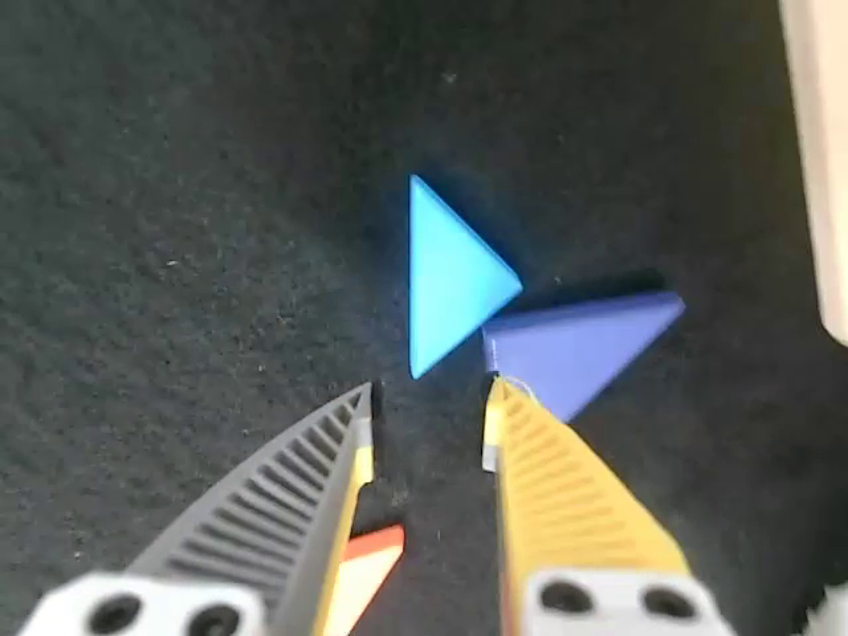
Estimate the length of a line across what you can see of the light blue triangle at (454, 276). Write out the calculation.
Physical span ≈ 2.5 cm
Endpoints: (410, 276), (517, 276)
Span in the image = 517 - 410 = 107 px
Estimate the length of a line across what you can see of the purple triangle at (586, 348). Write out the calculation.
Physical span ≈ 2.5 cm
Endpoints: (579, 302), (595, 396)
Span in the image = √((595 - 579)² + (396 - 302)²) = 95 px
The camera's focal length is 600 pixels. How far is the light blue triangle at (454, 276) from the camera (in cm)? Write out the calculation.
Depth = focal length · physical span / span in the image = 600 · 2.5 / 107 = 14.0 cm
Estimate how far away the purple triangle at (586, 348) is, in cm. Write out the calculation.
Depth = focal length · physical span / span in the image = 600 · 2.5 / 95 = 15.8 cm
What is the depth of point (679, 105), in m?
0.127
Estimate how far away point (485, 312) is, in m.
0.140
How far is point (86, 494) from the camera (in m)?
0.171
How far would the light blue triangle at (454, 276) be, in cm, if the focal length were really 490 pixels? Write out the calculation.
Depth = focal length · physical span / span in the image = 490 · 2.5 / 107 = 11.4 cm
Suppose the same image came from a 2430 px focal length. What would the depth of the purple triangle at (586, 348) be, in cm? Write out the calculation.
Depth = focal length · physical span / span in the image = 2430 · 2.5 / 95 = 63.9 cm
